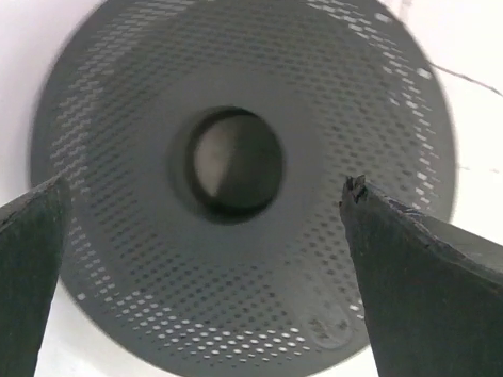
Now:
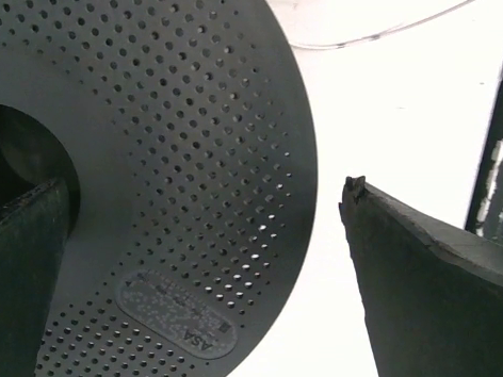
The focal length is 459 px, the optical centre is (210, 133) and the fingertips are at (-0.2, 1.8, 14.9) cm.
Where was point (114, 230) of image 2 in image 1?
[293, 219]
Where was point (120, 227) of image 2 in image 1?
[298, 219]
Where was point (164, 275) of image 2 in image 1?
[315, 266]
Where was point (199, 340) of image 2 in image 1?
[320, 329]
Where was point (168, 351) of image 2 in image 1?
[293, 330]
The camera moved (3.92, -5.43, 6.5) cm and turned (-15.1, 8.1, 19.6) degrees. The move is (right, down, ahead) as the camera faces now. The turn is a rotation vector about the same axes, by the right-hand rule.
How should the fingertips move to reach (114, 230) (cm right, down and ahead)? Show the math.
Match in image 1: (293, 219)
Lens distortion: small
Without the rotation = (293, 219) rotated by (15.1, -8.1, -19.6) degrees = (231, 78)
Parallax in y = 78 - 230 = -152 px
Pixels from centre = 78 - 133 = -55 px
Depth = (focal length * move down - pixels from centre * move ahead) / parallax = (459 * (-5.43) - (-55) * 6.5) / (-152) = (-2492.37 - (-357.5)) / (-152) = -2134.87 / (-152) = 14.0 cm
Right of the camera = (x - centre x) * depth / focal length = (114 - 210) * 14.0 / 459 = -2.9 cm
Down from the camera = (y - centre y) * depth / focal length = (230 - 133) * 14.0 / 459 = 3.0 cm
Offset = (right, down, depth) - fingertips = (-2.9, 3.0, 14.0) - (-0.2, 1.8, 14.9) = (-2.7, 1.2, -0.9) cm
Between the fingers? maybe
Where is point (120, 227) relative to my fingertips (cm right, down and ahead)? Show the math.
Match in image 1: (298, 219)
Lens distortion: small
Without the rotation = (298, 219) rotated by (15.1, -8.1, -19.6) degrees = (235, 76)
Parallax in y = 76 - 227 = -151 px
Pixels from centre = 76 - 133 = -57 px
Depth = (focal length * move down - pixels from centre * move ahead) / parallax = (459 * (-5.43) - (-57) * 6.5) / (-151) = (-2492.37 - (-370.5)) / (-151) = -2121.87 / (-151) = 14.1 cm
Right of the camera = (x - centre x) * depth / focal length = (120 - 210) * 14.1 / 459 = -2.8 cm
Down from the camera = (y - centre y) * depth / focal length = (227 - 133) * 14.1 / 459 = 2.9 cm
Offset = (right, down, depth) - fingertips = (-2.8, 2.9, 14.1) - (-0.2, 1.8, 14.9) = (-2.6, 1.1, -0.8) cm
Between the fingers? maybe
